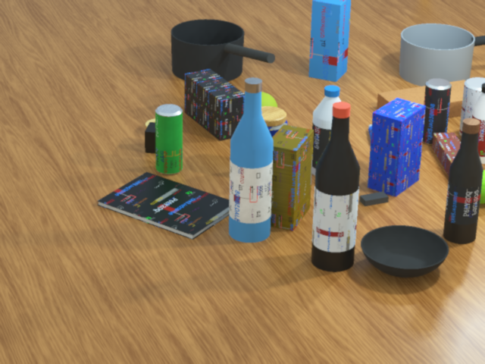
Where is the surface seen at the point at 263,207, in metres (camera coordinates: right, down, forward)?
(0.037, 0.045, 2.445)

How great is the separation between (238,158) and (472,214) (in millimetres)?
437

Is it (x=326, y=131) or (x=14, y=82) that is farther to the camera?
(x=14, y=82)

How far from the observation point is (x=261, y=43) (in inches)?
131.96

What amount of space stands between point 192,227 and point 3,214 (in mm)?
357

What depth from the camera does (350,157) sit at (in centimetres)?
230.4

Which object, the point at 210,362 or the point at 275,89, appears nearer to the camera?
the point at 210,362

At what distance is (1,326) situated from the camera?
220.9 centimetres

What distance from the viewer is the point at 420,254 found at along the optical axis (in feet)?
7.97

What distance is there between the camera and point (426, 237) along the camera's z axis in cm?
243.7

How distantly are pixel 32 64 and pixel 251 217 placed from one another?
3.198 ft

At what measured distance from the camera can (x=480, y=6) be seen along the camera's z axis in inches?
142.76

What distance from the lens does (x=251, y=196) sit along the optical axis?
2427 millimetres

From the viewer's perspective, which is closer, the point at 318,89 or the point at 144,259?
the point at 144,259

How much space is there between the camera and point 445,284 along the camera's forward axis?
92.65 inches

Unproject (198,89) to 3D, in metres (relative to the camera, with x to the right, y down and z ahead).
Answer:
(-0.094, -0.195, 2.888)

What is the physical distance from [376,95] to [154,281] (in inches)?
36.90
